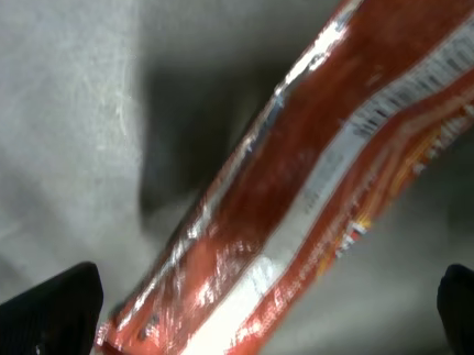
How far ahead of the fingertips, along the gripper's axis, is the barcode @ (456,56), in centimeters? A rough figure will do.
2
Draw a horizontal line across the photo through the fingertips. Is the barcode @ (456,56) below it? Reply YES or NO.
NO
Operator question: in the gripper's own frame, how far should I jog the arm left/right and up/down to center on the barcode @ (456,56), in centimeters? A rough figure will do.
right by 5 / up by 6
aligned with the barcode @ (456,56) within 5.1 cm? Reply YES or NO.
NO
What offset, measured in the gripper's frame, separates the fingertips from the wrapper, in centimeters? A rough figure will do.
right by 4 / up by 6 / forward by 2
